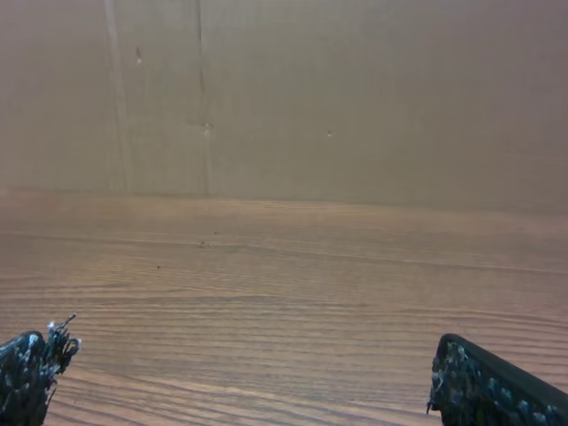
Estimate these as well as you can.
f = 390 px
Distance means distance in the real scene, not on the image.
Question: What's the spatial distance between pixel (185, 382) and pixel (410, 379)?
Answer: 18.2 centimeters

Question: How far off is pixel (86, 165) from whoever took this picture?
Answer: 64.3 centimeters

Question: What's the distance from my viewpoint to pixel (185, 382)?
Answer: 30.6 centimeters

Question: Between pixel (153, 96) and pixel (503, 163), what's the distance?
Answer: 53.9 centimeters

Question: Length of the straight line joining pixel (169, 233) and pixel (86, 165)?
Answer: 24.4 centimeters

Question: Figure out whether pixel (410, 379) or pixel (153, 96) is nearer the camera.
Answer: pixel (410, 379)

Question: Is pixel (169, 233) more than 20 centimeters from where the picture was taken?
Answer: yes

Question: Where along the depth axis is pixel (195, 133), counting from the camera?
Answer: 60.7 centimeters

